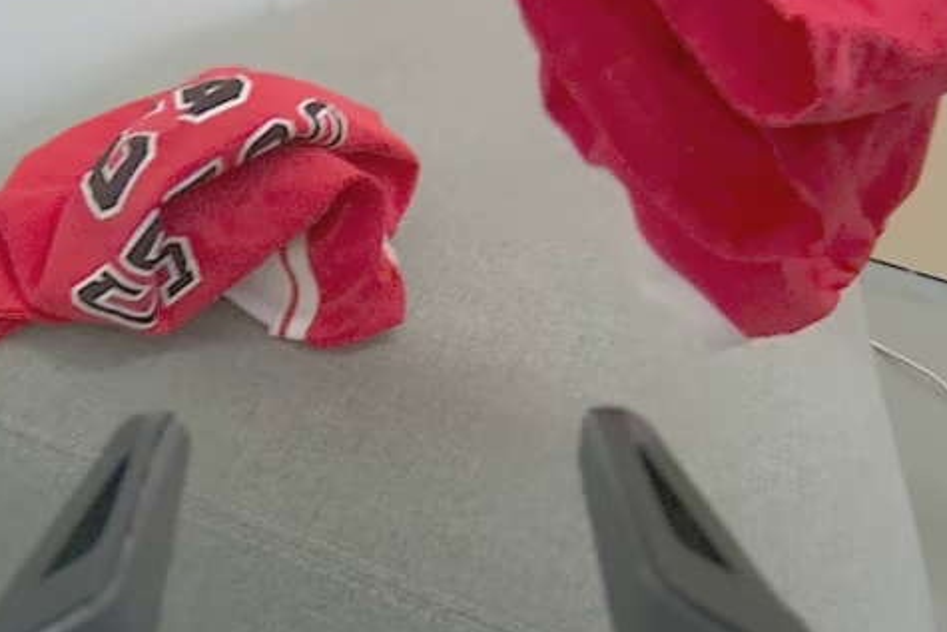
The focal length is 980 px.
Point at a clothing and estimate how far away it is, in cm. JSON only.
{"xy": [230, 186], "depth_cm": 37.5}
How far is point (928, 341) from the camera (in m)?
1.385
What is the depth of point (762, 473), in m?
0.404
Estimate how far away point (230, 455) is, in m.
0.368
